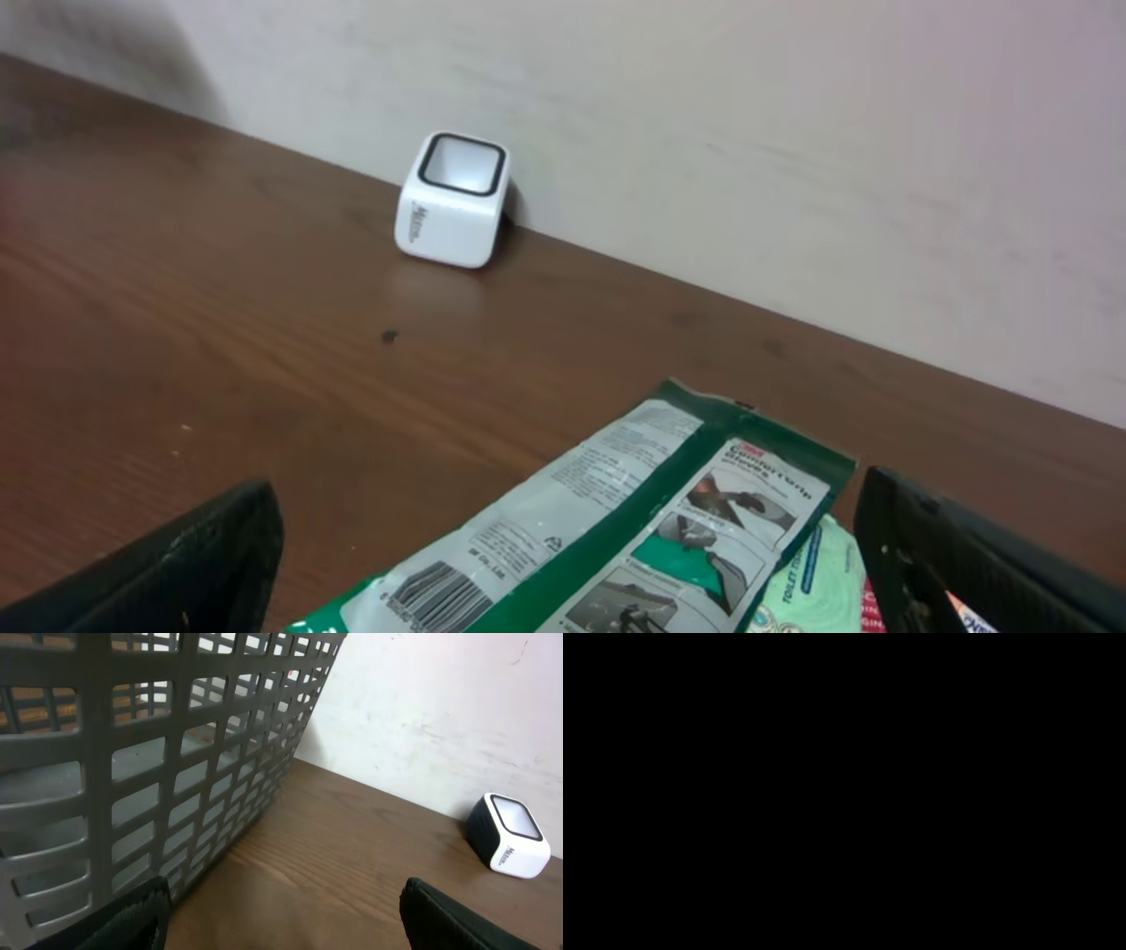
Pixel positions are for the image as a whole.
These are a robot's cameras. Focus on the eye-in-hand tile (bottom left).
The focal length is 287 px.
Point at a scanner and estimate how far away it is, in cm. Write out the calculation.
Location: (509, 836)
Edges: (479, 858), (533, 818)
Size in pixels = √((533 - 479)² + (858 - 818)²) = 67 px
Actual size ≈ 11.1 cm
Distance from the camera = focal length · actual size / size in pixels = 287 · 11.1 / 67 = 47.5 cm
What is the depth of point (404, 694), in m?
0.522
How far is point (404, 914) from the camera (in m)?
0.092
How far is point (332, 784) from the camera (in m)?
0.580
